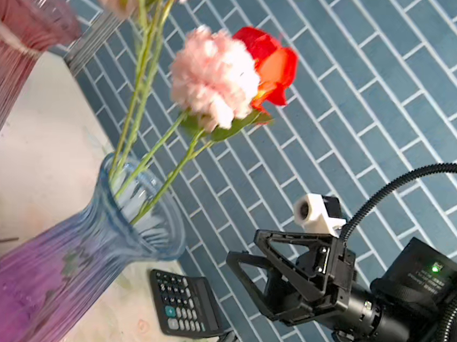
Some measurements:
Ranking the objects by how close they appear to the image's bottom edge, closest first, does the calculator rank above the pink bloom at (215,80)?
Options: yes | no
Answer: yes
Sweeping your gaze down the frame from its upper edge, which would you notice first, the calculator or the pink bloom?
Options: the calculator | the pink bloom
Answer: the pink bloom
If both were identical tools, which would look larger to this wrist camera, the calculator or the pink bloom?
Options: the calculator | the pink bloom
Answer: the pink bloom
